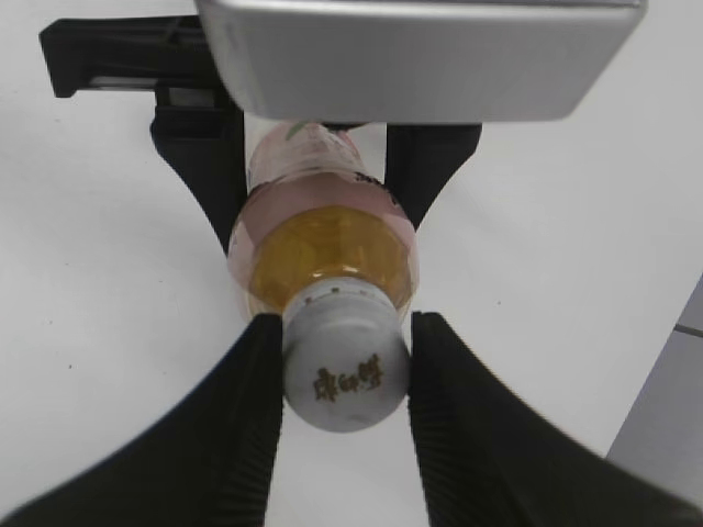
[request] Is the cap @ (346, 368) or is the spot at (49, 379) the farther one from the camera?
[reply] the spot at (49, 379)
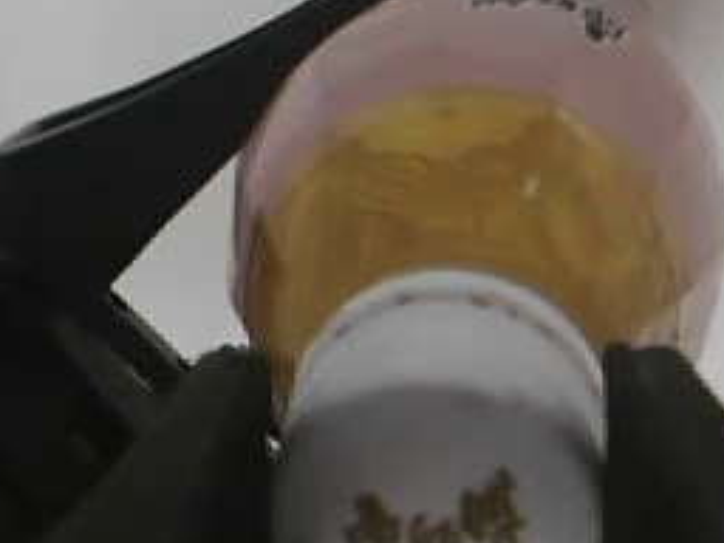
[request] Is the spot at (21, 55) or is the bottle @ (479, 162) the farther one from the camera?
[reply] the spot at (21, 55)
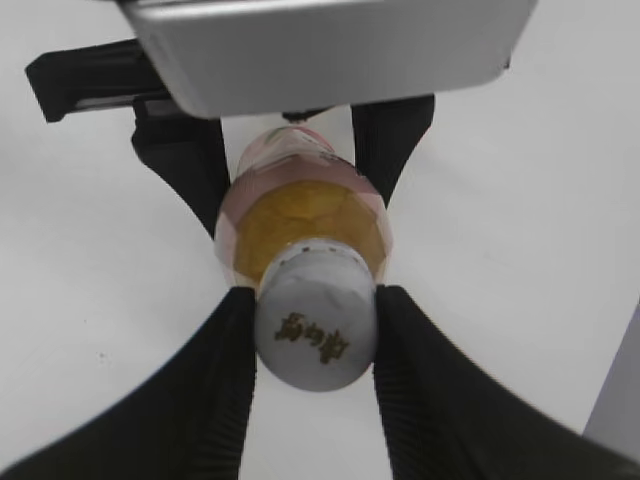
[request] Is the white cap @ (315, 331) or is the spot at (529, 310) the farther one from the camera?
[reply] the spot at (529, 310)
